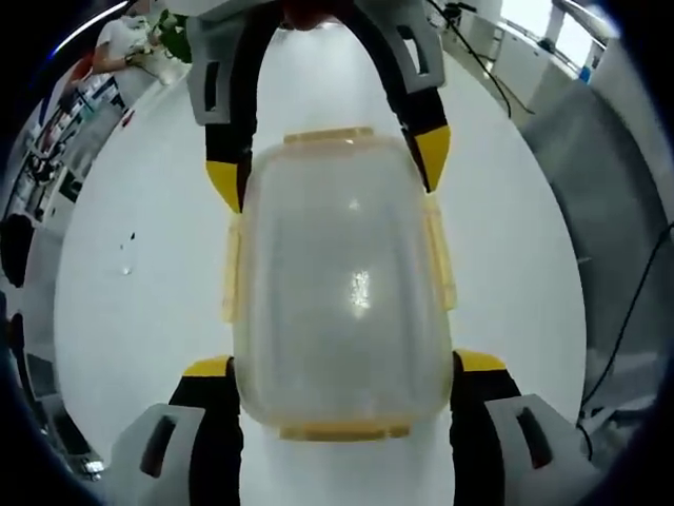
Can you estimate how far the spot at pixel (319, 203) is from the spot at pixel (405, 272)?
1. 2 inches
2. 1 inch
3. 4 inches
3

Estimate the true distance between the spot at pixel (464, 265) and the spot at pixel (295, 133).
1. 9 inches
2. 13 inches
1

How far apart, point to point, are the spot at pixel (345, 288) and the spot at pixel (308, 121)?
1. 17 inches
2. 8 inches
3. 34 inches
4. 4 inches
2

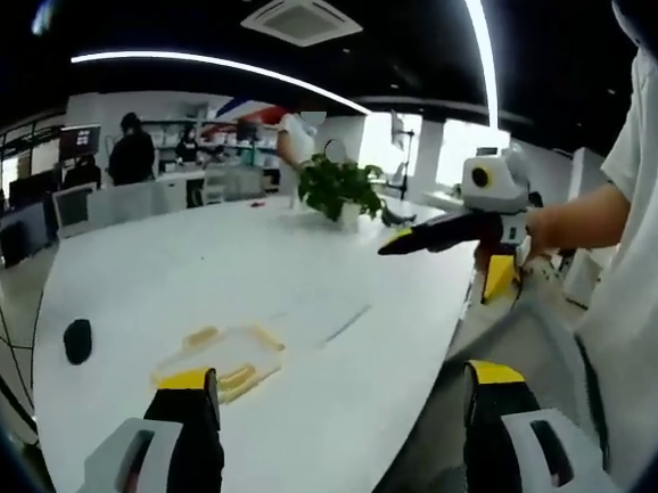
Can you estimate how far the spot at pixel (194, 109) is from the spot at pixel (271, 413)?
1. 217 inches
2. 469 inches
1

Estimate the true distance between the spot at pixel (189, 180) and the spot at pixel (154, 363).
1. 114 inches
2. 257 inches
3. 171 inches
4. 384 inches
1

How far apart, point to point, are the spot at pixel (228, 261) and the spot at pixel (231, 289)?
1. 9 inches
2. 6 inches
2

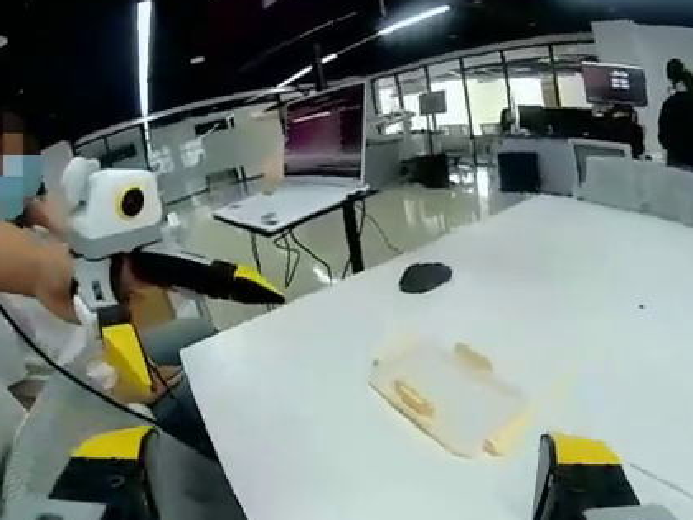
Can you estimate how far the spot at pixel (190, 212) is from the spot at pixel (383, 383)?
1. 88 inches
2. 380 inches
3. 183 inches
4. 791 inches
3

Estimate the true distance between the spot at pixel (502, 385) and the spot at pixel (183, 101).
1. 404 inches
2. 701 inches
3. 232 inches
3

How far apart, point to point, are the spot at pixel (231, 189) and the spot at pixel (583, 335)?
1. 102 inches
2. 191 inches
2

